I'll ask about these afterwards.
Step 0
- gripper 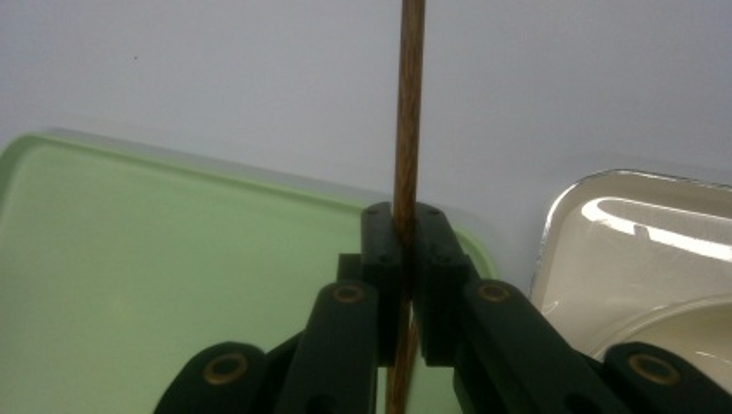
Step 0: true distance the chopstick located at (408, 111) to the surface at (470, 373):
2.3 inches
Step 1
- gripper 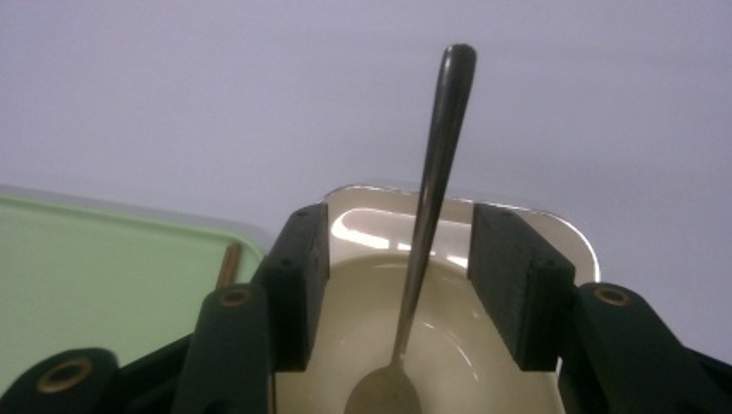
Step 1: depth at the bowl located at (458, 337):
7.3 inches
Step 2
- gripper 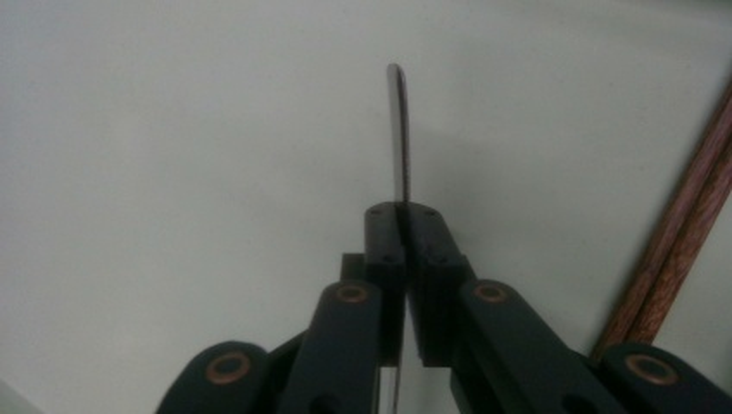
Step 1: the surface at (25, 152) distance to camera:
11.4 inches
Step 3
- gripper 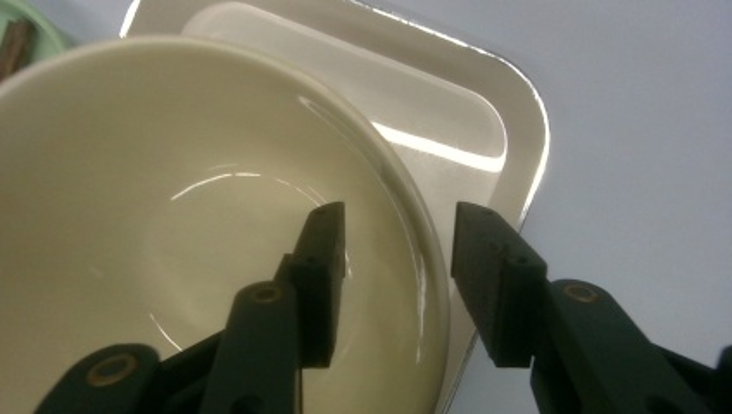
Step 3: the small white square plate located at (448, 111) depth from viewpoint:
5.6 inches
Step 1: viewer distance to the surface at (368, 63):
9.7 inches
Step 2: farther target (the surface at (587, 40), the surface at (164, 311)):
the surface at (164, 311)
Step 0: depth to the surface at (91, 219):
10.5 inches
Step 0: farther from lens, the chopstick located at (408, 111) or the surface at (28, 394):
the surface at (28, 394)
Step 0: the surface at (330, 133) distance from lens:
8.7 inches
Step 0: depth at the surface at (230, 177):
9.0 inches
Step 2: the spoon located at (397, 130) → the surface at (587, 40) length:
2.3 inches
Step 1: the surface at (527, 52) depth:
8.8 inches
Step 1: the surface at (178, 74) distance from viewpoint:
11.0 inches
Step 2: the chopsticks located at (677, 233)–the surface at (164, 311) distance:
7.4 inches
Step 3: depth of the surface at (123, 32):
5.6 inches
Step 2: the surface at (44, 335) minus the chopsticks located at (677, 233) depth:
4.0 inches
